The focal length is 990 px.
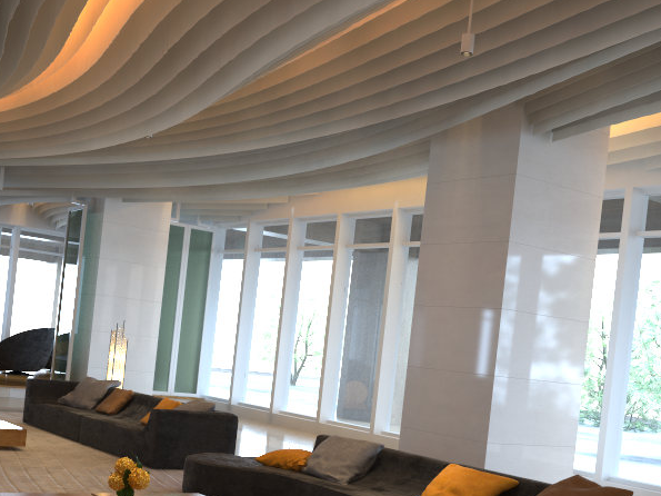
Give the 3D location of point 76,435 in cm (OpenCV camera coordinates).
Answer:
(-283, 207, 1080)

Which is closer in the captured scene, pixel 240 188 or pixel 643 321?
pixel 643 321

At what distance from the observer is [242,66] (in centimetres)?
858

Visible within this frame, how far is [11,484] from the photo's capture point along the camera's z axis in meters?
7.58

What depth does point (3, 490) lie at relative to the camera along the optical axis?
723 centimetres

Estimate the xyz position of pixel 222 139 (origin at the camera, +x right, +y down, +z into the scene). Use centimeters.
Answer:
(-126, -125, 1173)

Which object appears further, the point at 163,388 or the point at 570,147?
the point at 163,388

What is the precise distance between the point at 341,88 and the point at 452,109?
3.45 ft

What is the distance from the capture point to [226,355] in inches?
721

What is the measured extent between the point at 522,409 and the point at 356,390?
235 inches

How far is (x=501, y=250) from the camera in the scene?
921 cm

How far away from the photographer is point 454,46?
8.01m

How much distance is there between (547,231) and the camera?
9.45 meters

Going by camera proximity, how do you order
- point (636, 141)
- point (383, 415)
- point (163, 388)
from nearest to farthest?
point (636, 141), point (383, 415), point (163, 388)

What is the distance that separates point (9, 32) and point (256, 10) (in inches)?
177

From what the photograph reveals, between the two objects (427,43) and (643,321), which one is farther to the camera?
(643,321)

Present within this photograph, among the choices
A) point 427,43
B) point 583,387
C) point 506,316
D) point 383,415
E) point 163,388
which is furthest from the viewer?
point 163,388

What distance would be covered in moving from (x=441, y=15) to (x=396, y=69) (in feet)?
3.75

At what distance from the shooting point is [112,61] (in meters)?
10.2

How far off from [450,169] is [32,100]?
5.34 metres

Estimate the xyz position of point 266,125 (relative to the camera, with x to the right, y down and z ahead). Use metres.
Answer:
(-0.69, -1.31, 10.87)

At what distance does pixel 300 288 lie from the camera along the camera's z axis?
1662 centimetres

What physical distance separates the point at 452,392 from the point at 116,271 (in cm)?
914
